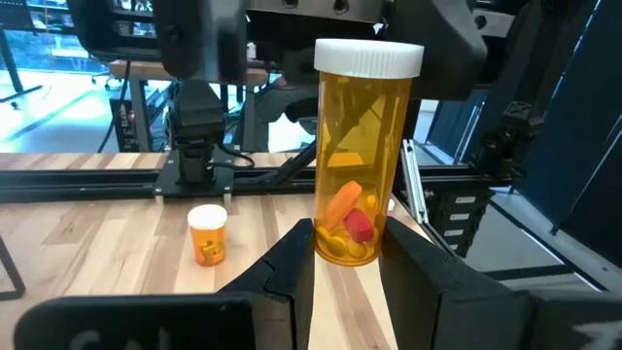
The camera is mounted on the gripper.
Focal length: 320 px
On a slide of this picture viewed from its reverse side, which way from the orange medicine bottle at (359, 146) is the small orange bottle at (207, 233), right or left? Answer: right
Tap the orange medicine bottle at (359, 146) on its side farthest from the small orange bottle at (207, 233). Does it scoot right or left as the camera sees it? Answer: left
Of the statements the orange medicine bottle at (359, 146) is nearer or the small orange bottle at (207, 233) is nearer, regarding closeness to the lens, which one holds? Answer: the orange medicine bottle is nearer
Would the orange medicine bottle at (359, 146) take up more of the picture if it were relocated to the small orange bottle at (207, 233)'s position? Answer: no
